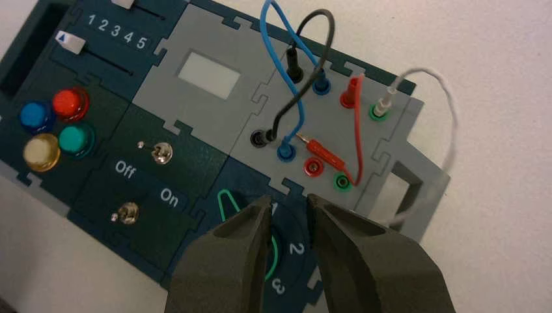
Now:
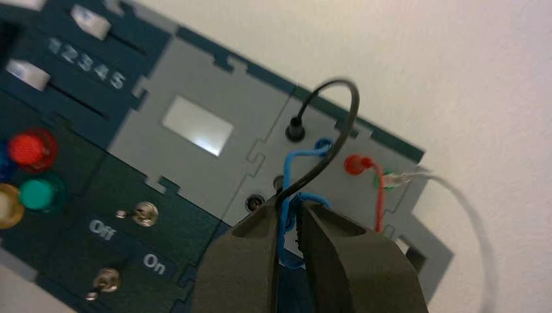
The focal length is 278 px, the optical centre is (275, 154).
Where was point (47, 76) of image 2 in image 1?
[83, 42]
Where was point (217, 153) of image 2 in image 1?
[225, 97]
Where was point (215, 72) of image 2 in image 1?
[224, 30]
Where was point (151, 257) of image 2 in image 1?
[166, 192]
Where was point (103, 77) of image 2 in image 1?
[128, 39]
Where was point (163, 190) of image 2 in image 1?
[178, 132]
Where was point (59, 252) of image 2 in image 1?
[88, 190]
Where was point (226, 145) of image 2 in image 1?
[233, 90]
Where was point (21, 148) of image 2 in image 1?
[60, 103]
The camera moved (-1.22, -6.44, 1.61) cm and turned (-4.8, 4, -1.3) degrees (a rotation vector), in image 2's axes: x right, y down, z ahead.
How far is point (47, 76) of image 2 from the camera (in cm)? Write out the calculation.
In image 1: (83, 42)
Lens distortion: small
With the camera's turn undone = (83, 42) rotated by (4.8, -4, 1.3) degrees = (47, 2)
Parallax in y = 2 - 76 = -74 px
Pixels from centre = 2 - 154 = -152 px
Depth = (focal length * move down - pixels from centre * move ahead) / parallax = (278 * (-6.44) - (-152) * 1.61) / (-74) = (-1790.32 - (-244.72)) / (-74) = -1545.6 / (-74) = 20.9 cm
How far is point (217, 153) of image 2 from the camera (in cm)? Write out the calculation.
In image 1: (225, 97)
Lens distortion: small
With the camera's turn undone = (225, 97) rotated by (4.8, -4, 1.3) degrees = (205, 70)
Parallax in y = 70 - 153 = -83 px
Pixels from centre = 70 - 154 = -84 px
Depth = (focal length * move down - pixels from centre * move ahead) / parallax = (278 * (-6.44) - (-84) * 1.61) / (-83) = (-1790.32 - (-135.24)) / (-83) = -1655.08 / (-83) = 19.9 cm
